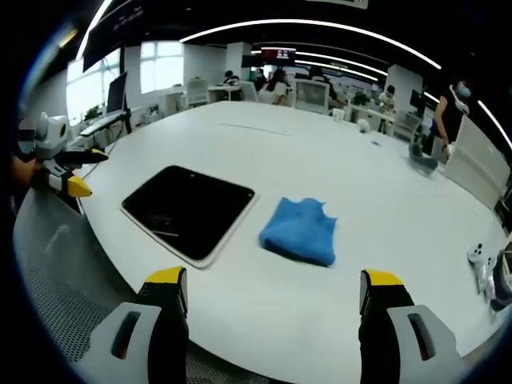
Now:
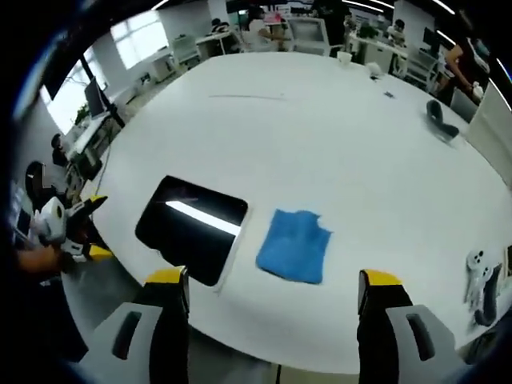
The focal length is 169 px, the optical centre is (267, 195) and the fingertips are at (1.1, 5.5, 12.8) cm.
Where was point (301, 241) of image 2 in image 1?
[308, 220]
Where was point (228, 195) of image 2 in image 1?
[235, 184]
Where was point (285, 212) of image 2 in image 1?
[290, 201]
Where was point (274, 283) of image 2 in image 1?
[278, 262]
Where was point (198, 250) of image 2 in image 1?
[193, 223]
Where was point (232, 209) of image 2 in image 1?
[238, 195]
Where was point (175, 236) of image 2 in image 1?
[170, 210]
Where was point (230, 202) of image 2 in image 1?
[237, 190]
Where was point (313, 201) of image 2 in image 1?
[315, 196]
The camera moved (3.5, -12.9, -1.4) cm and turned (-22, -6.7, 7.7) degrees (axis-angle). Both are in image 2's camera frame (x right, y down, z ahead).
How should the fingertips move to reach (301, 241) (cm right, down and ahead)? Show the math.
Same point in image 1: (308, 220)
Lens distortion: small
Without the rotation = (308, 220) rotated by (22, 6.7, -7.7) degrees = (330, 146)
Parallax in y = 146 - 241 = -95 px
Pixels from centre = 146 - 195 = -49 px
Depth = (focal length * move down - pixels from centre * move ahead) / parallax = (169 * (-12.9) - (-49) * (-1.4)) / (-95) = (-2180.1 - 68.6) / (-95) = -2248.7 / (-95) = 23.7 cm
Right of the camera: about 5.0 cm
Down from the camera: about 6.7 cm
Offset = (right, down, depth) - fingertips = (5.0, 6.7, 23.7) - (1.1, 5.5, 12.8) = (3.9, 1.2, 10.9) cm
Between the fingers? no
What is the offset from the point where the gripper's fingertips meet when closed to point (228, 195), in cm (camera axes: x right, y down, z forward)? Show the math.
Same point in image 1: (235, 184)
Lens distortion: small
Without the rotation = (235, 184) rotated by (22, 6.7, -7.7) degrees = (247, 118)
Parallax in y = 118 - 195 = -77 px
Pixels from centre = 118 - 195 = -77 px
Depth = (focal length * move down - pixels from centre * move ahead) / parallax = (169 * (-12.9) - (-77) * (-1.4)) / (-77) = (-2180.1 - 107.8) / (-77) = -2287.9 / (-77) = 29.7 cm
Right of the camera = (x - centre x) * depth / focal length = (228 - 267) * 29.7 / 169 = -6.9 cm
Down from the camera = (y - centre y) * depth / focal length = (195 - 195) * 29.7 / 169 = 0.0 cm
Offset = (right, down, depth) - fingertips = (-6.9, 0.0, 29.7) - (1.1, 5.5, 12.8) = (-8.0, -5.5, 16.9) cm
Between the fingers? no
